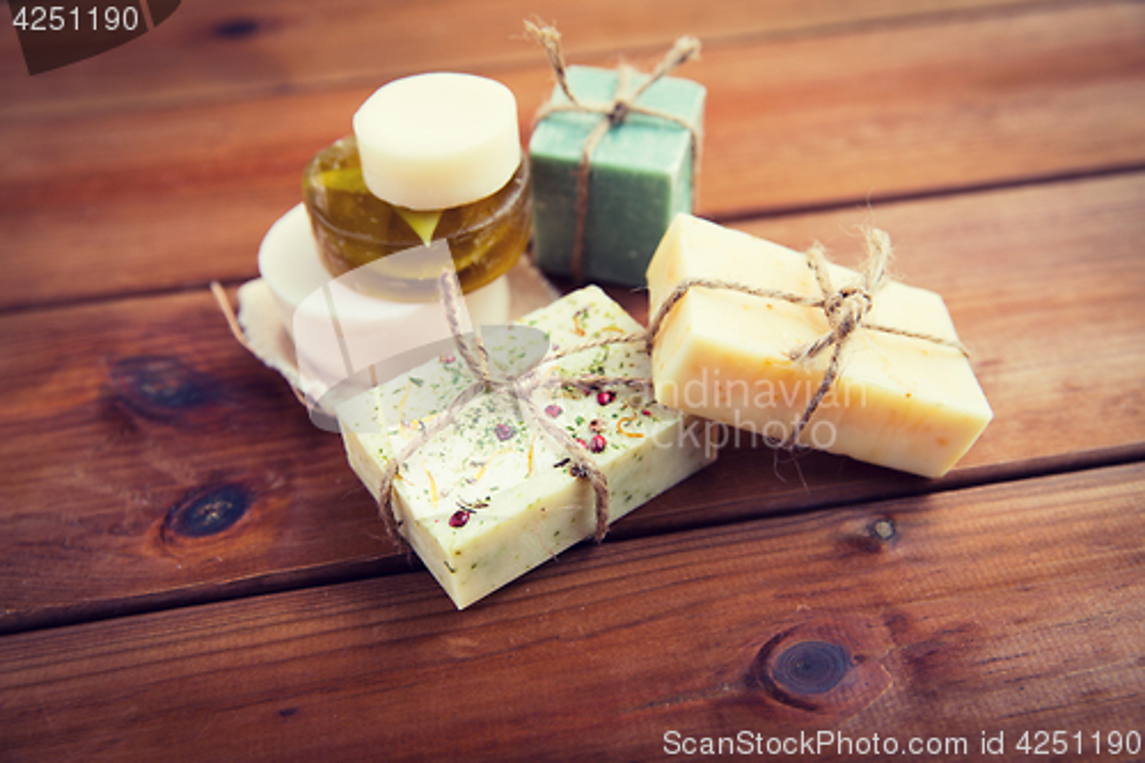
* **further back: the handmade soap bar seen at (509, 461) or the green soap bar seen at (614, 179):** The green soap bar
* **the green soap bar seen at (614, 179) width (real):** 5 centimeters
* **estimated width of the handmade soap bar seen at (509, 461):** 5 centimeters
